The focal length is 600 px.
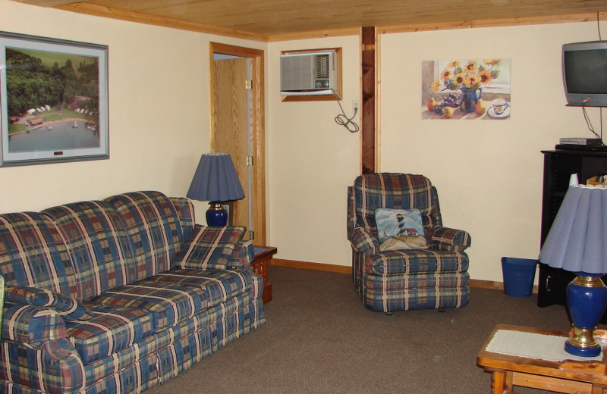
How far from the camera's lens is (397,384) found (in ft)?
10.9

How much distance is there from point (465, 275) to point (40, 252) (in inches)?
114

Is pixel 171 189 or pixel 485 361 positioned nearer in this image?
pixel 485 361

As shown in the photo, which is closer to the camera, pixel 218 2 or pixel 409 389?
pixel 409 389

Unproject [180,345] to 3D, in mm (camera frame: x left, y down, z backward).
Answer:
(703, 846, -3443)

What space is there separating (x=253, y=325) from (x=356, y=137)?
2.20 metres

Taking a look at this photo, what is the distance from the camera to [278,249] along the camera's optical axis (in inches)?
238

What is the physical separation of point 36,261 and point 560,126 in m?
4.01

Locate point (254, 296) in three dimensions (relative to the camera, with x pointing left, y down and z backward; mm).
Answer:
(333, 678, -4102)

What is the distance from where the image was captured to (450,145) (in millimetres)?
5266

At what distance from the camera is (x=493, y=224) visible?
17.1 feet

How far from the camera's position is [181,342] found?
3.46 metres

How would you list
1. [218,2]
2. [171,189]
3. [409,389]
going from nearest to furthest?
1. [409,389]
2. [218,2]
3. [171,189]

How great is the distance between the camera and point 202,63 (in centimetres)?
505

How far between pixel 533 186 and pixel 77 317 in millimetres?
3728

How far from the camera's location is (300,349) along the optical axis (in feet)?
12.6

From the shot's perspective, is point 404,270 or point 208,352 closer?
point 208,352

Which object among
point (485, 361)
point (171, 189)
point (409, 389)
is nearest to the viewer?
point (485, 361)

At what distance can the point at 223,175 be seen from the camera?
4590 mm

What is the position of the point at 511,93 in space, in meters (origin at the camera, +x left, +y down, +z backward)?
(-1.73, -0.86, -5.01)

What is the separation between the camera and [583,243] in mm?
2539

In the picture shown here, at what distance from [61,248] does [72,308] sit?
22.2 inches

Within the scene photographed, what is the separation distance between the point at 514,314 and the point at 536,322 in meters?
0.21
